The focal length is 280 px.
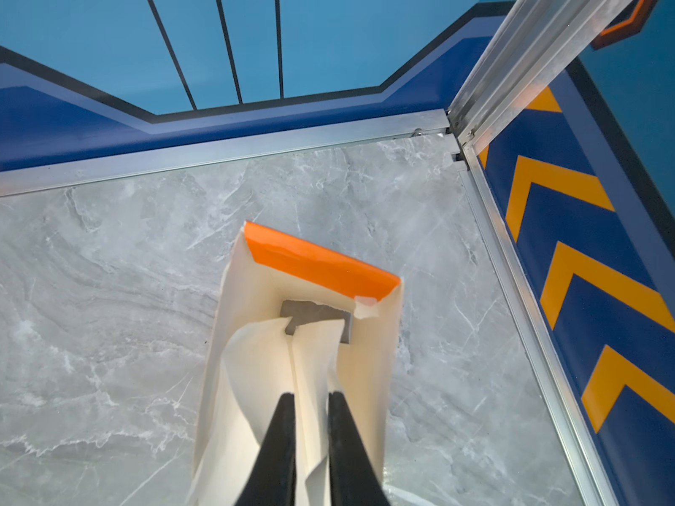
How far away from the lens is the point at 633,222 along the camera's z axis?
211 mm

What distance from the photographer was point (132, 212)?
0.209 metres

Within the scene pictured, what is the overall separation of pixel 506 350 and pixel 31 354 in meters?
0.335

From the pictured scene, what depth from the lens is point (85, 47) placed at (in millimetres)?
161

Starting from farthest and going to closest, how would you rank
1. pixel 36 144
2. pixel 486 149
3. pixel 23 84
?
pixel 486 149 → pixel 36 144 → pixel 23 84

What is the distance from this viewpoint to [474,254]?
0.804 feet

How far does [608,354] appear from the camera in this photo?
245 millimetres

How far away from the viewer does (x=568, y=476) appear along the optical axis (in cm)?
21.2

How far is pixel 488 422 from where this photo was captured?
21.2 centimetres

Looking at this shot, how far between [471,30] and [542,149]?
11.4 cm

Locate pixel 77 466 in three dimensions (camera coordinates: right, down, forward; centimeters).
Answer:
(-16.0, 12.3, 16.6)

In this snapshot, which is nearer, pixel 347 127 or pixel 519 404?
pixel 519 404

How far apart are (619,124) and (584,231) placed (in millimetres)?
75

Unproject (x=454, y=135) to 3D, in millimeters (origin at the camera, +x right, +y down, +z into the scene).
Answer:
(124, -119, 311)

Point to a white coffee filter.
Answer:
(312, 350)

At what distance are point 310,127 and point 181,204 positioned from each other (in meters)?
0.142

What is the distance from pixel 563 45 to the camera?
218 mm
